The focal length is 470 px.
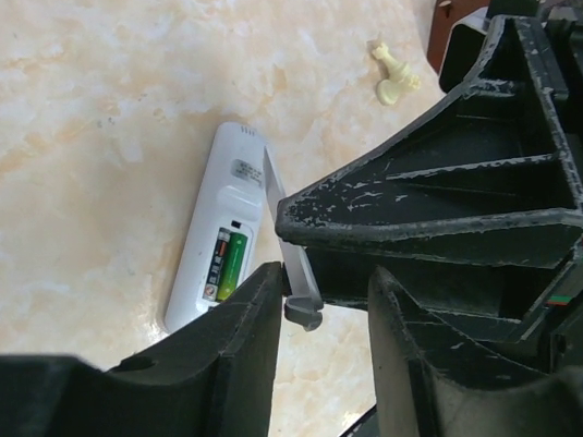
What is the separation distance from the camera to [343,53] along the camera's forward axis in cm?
41.7

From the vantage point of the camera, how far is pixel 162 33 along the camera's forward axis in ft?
1.005

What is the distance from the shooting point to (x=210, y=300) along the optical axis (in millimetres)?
285

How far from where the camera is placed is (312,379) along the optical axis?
0.353 meters

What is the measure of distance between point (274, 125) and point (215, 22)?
0.083 m

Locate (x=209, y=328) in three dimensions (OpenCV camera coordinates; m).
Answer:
(-0.016, 0.022, 0.094)

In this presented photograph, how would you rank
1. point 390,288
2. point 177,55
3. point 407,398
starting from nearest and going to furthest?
point 407,398
point 390,288
point 177,55

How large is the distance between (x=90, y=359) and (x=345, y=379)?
19.8 centimetres

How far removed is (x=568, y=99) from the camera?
0.493 feet

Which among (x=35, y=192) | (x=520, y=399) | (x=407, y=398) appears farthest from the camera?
(x=35, y=192)

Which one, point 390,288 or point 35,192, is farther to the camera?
point 35,192

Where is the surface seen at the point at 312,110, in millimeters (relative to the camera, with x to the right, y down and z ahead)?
(17, -88, 384)

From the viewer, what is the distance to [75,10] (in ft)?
0.898

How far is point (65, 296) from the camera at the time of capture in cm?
25.4

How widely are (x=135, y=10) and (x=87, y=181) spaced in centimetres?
11.3

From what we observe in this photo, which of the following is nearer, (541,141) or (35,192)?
(541,141)

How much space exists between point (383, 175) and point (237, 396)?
0.291 ft

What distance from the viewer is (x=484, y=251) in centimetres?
12.3

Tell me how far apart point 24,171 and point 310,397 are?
240 mm

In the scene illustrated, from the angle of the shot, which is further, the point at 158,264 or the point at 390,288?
the point at 158,264

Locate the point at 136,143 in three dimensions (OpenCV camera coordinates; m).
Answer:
(-0.092, -0.045, 0.288)

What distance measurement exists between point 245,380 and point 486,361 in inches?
1.58

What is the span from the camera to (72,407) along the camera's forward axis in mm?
33
